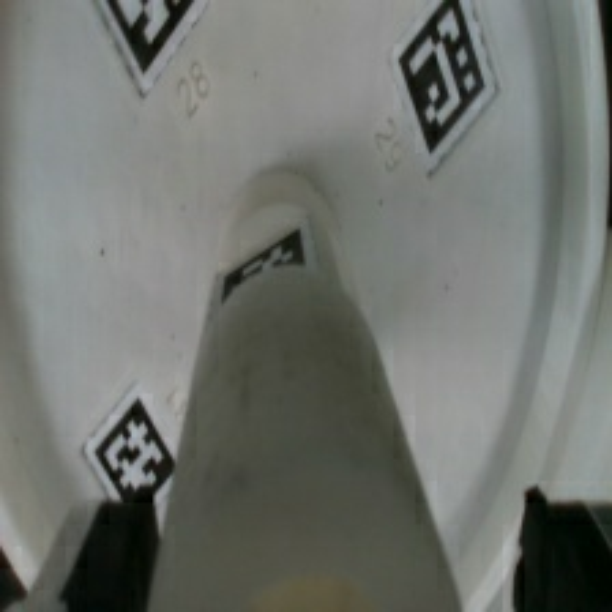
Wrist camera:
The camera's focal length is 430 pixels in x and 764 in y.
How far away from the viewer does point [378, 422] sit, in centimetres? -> It's about 6.1 cm away.
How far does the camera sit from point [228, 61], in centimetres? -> Maybe 12.8 cm.
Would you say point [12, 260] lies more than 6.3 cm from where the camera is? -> Yes.
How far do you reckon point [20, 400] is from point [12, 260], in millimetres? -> The distance is about 27 mm.
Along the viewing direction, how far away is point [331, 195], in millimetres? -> Roughly 138 mm from the viewpoint.
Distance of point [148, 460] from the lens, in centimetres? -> Estimated at 15.2 cm.
